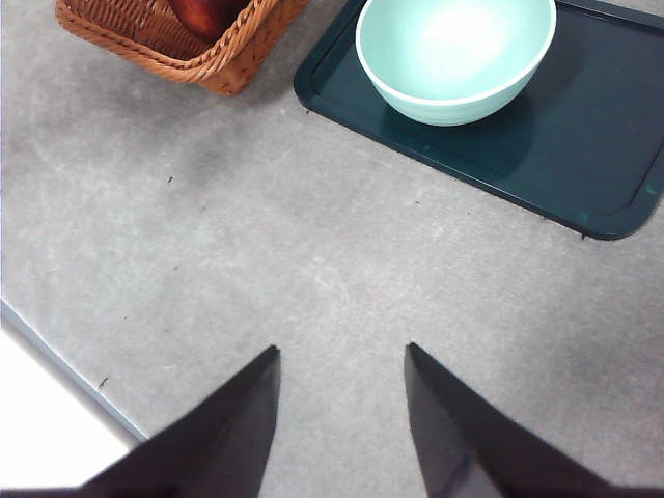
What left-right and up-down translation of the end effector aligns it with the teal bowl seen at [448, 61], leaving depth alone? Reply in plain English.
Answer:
You'd go 3.1 in right and 2.9 in up.
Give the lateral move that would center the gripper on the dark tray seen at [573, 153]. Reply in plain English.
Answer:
5.8 in right to line up with the dark tray seen at [573, 153].
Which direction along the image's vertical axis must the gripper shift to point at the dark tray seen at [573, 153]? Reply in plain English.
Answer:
In the picture, up.
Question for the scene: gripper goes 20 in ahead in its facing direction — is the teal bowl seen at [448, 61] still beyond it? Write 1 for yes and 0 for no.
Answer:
0
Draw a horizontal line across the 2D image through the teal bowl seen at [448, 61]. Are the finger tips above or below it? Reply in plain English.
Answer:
In the 2D image, the finger tips are below the teal bowl seen at [448, 61].
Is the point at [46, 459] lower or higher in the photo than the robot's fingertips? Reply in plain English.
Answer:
The point at [46, 459] is lower in the photo.
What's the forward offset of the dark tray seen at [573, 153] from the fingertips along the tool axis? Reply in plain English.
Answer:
Something like 7.8 in.
